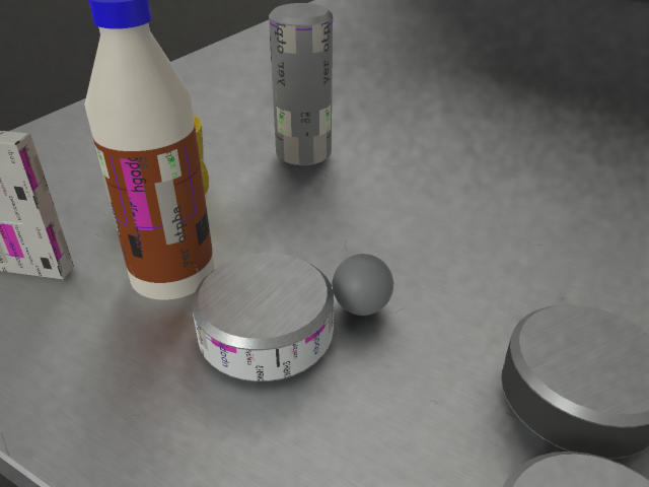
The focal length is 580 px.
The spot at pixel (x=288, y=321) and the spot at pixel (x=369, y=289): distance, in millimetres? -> 58 mm
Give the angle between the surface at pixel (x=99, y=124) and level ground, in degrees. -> 90 deg
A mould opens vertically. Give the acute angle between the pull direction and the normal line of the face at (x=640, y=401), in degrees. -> 0 deg
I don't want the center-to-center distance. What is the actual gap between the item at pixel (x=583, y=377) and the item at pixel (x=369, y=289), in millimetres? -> 77 mm
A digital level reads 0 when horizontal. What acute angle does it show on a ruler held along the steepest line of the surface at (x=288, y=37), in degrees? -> 90 deg
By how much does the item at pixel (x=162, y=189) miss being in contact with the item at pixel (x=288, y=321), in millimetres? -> 22 mm
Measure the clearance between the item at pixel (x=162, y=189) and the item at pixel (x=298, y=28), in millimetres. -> 140 mm
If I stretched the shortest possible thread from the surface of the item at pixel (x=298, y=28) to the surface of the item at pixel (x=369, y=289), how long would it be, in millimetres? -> 170 mm
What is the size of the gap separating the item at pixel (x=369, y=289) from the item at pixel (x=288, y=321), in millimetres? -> 4 mm
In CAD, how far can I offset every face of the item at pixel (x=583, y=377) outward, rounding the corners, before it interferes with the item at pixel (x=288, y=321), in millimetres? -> 102 mm
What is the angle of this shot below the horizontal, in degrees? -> 37 deg
